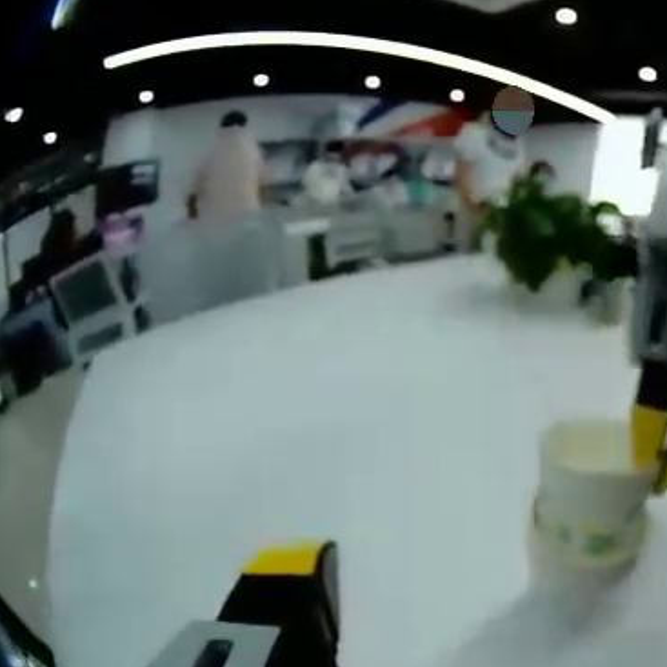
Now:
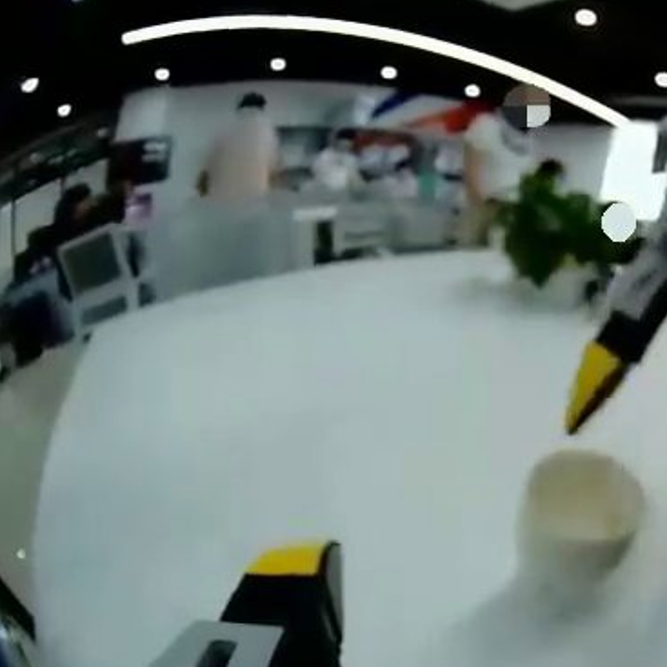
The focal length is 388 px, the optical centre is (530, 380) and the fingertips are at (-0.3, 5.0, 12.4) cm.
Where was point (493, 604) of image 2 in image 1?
[505, 614]
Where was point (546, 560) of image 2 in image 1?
[557, 569]
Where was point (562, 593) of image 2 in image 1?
[573, 600]
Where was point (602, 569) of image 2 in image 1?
[613, 575]
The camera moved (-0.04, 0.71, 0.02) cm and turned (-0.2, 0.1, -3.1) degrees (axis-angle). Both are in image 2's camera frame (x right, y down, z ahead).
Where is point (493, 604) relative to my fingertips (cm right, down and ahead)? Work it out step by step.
Match in image 1: (505, 614)
Lens distortion: too large to triangulate
Estimated depth ≈ 25.0 cm
Right of the camera ≈ -2.7 cm
Down from the camera ≈ 16.5 cm
From the fingertips = (right, down, depth) - fingertips = (-2.7, 16.5, 25.0) - (-0.3, 5.0, 12.4) = (-2.4, 11.5, 12.6) cm
Between the fingers? no
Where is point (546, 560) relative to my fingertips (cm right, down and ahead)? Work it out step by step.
Match in image 1: (557, 569)
Lens distortion: too large to triangulate
Estimated depth ≈ 20.9 cm
Right of the camera ≈ 0.9 cm
Down from the camera ≈ 10.5 cm
From the fingertips = (right, down, depth) - fingertips = (0.9, 10.5, 20.9) - (-0.3, 5.0, 12.4) = (1.2, 5.5, 8.5) cm
Between the fingers? no
